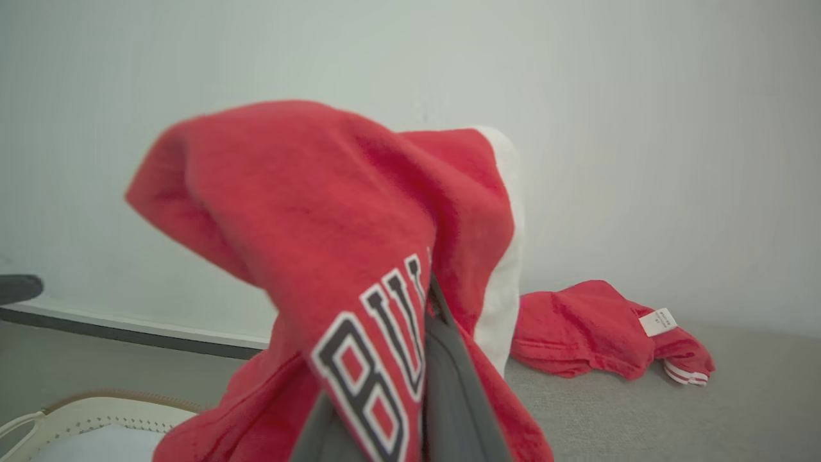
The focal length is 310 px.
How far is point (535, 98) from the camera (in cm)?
51.0
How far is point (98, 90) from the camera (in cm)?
50.6
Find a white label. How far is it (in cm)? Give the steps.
Position in the image: (657, 323)
Opposite edges: (644, 329), (672, 316)
Size in the image = √((672 - 644)² + (329 - 316)²) = 31 px
Real size ≈ 3.1 cm
Distance = focal length × real size / size in the image = 310 × 3.1 / 31 = 31.0 cm
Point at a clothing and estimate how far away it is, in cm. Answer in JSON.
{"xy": [580, 334], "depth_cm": 33.9}
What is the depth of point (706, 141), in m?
0.526
